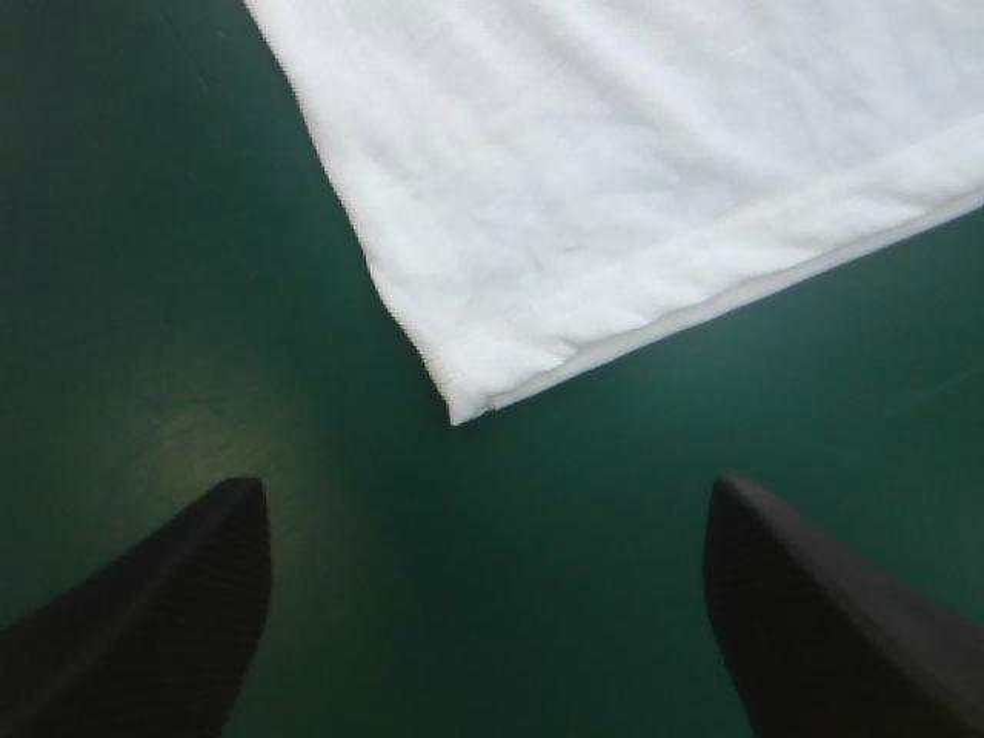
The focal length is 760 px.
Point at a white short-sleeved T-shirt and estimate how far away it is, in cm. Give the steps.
Location: (646, 171)
Endpoints: (348, 212), (966, 212)
Apparent size = 966 − 348 = 618 px
True size ≈ 17.0 cm
Depth = focal length × true size / apparent size = 760 × 17.0 / 618 = 20.9 cm
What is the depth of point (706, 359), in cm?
21.6
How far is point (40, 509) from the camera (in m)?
0.220
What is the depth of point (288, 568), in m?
0.223
